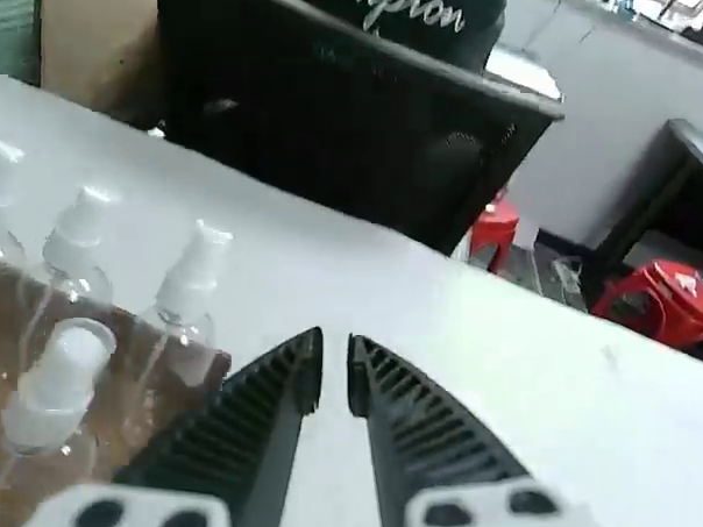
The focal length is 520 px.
Input: Quick one: the spot at pixel (354, 166) or the spot at pixel (227, 204), which is farther out from the camera?
Output: The spot at pixel (354, 166)
Input: Quick one: the spot at pixel (586, 126) or the spot at pixel (645, 393), which is farther out from the camera?
Output: The spot at pixel (586, 126)
Input: Quick one: the spot at pixel (186, 48) or the spot at pixel (29, 215), which is farther out from the camera?
Output: The spot at pixel (186, 48)
Input: Is the spot at pixel (659, 79) more than 120 cm from where the picture was taken? Reply YES or NO.
Output: YES
